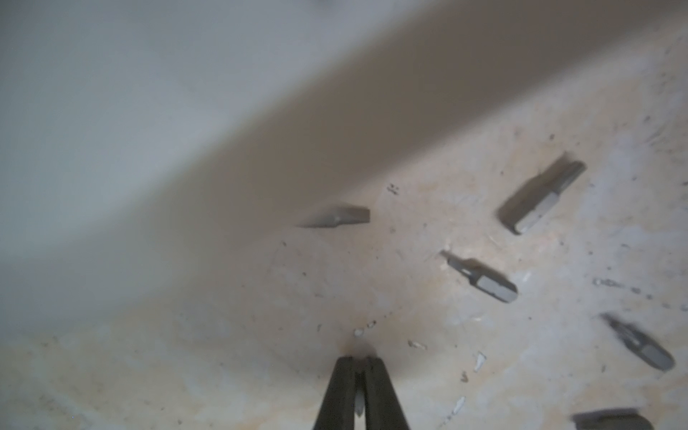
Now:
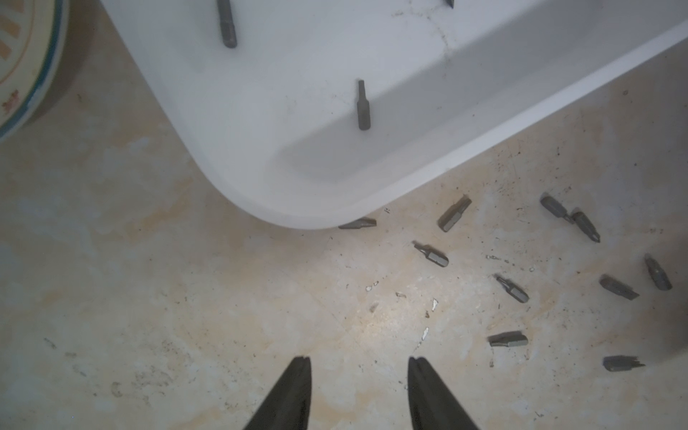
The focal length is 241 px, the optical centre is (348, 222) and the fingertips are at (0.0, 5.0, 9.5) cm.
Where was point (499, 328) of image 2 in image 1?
[597, 402]
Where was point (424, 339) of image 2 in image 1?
[456, 412]
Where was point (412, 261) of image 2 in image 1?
[441, 288]
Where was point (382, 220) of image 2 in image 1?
[382, 209]
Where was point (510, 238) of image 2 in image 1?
[653, 246]
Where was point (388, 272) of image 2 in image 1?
[395, 306]
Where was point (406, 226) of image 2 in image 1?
[432, 221]
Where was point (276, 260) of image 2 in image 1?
[185, 281]
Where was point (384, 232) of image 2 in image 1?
[386, 232]
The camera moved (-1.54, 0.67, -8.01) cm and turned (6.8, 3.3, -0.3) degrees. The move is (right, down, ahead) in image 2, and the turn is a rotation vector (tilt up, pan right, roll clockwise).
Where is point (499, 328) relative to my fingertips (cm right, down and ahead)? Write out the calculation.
Match in image 1: (597, 402)
Lens distortion: small
Without the rotation = (597, 402) rotated by (-6.8, -3.3, 0.3) degrees = (592, 440)
Shift in y = 440 - 328 = 112 px
Pixels from centre = 440 - 222 = 218 px
Depth = (focal length * move down - pixels from centre * move ahead) / shift = (241 * 0.67 - 218 * (-8.01)) / 112 = (161.47 - (-1746.18)) / 112 = 1907.65 / 112 = 17.0 cm
Right of the camera: about 10.6 cm
Down from the camera: about 7.0 cm
From the fingertips = (right, down, depth) - fingertips = (10.6, 7.0, 17.0) - (0.0, 5.0, 9.5) = (10.6, 2.0, 7.5) cm
Would closing now pinch that exact spot? no
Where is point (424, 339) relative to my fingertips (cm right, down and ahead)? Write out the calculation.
Match in image 1: (456, 412)
Lens distortion: small
Without the rotation = (456, 412) rotated by (-6.8, -3.3, 0.3) degrees = (449, 458)
Shift in y = 458 - 339 = 119 px
Pixels from centre = 458 - 222 = 236 px
Depth = (focal length * move down - pixels from centre * move ahead) / shift = (241 * 0.67 - 236 * (-8.01)) / 119 = (161.47 - (-1890.36)) / 119 = 2051.83 / 119 = 17.2 cm
Right of the camera: about 5.3 cm
Down from the camera: about 7.8 cm
From the fingertips = (right, down, depth) - fingertips = (5.3, 7.8, 17.2) - (0.0, 5.0, 9.5) = (5.3, 2.8, 7.7) cm
Would closing now pinch that exact spot? no
